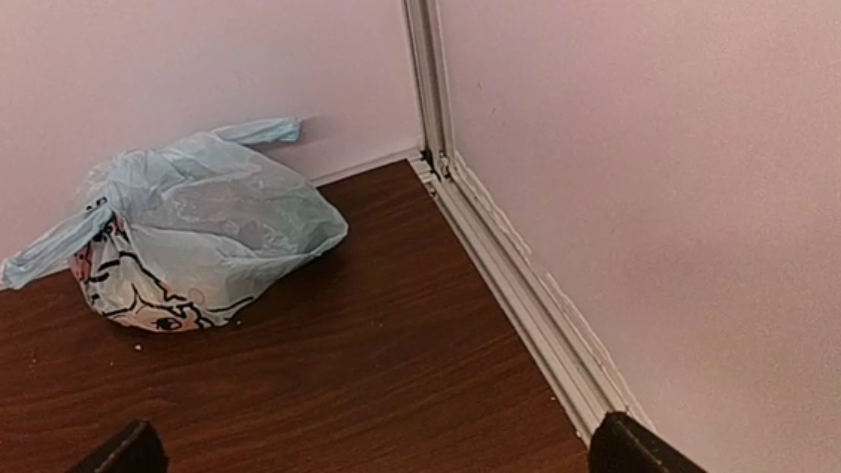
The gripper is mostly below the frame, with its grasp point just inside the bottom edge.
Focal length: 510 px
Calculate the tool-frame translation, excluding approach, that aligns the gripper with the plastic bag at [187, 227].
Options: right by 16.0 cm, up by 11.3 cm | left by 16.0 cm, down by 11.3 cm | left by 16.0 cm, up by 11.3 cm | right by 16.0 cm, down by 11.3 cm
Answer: left by 16.0 cm, down by 11.3 cm
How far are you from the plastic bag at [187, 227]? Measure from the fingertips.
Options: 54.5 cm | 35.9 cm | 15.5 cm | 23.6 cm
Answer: 35.9 cm
